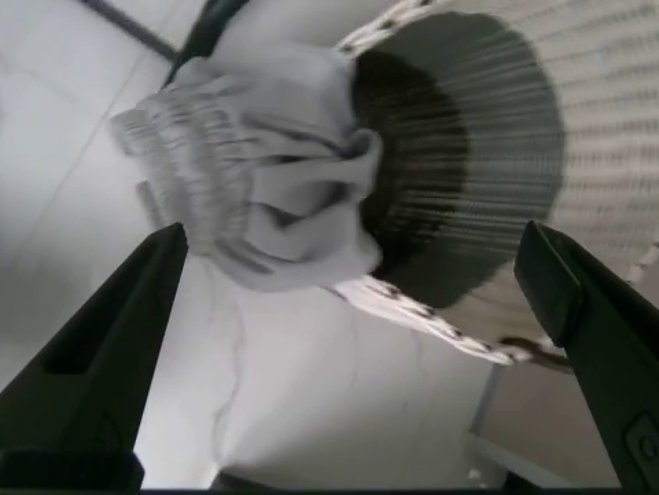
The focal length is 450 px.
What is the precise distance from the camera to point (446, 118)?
27.39 inches

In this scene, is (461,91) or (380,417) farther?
(380,417)

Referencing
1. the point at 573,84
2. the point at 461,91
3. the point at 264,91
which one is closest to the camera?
the point at 264,91

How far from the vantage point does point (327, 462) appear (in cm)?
84.0

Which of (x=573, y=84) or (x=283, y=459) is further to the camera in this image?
(x=283, y=459)

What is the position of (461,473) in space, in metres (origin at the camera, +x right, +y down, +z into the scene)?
(0.313, 0.534, 1.048)

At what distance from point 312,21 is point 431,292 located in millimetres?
478

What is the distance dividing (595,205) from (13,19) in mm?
755

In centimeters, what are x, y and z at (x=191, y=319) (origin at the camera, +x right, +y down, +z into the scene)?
(-21.1, 11.0, 67.4)

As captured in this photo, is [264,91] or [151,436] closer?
[264,91]

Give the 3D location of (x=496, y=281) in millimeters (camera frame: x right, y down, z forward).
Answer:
(200, 40, 537)

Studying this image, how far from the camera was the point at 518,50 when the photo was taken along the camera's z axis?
52.6cm

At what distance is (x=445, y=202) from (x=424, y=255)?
11.4cm

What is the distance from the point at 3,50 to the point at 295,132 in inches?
20.61

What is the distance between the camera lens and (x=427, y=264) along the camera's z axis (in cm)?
64.7

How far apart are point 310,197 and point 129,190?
0.483 metres

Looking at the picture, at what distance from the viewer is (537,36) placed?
0.495 metres

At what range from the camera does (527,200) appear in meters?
0.641

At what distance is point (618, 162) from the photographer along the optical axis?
56.4cm

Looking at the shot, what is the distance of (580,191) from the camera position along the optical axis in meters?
0.594

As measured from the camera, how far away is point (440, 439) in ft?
3.266

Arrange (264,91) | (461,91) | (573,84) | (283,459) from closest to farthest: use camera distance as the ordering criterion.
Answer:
(264,91), (573,84), (461,91), (283,459)

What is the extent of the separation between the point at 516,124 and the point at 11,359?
29.65 inches
